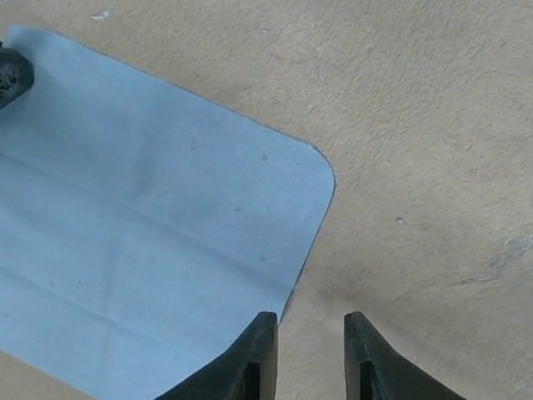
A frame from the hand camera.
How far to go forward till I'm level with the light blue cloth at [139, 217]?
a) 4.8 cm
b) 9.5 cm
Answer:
a) 4.8 cm
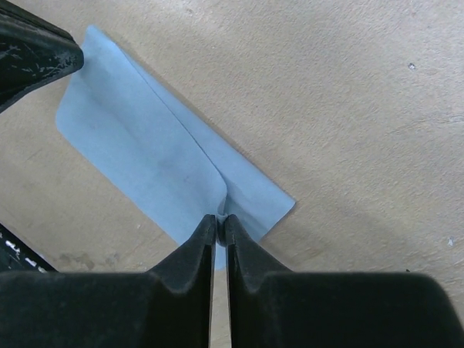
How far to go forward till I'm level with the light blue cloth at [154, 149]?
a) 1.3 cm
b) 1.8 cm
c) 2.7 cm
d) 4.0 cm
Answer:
d) 4.0 cm
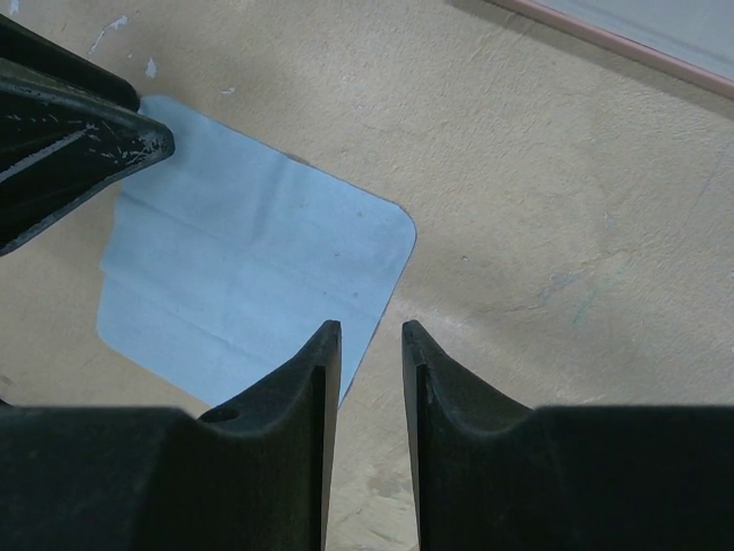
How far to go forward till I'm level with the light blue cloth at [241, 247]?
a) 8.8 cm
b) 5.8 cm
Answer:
b) 5.8 cm
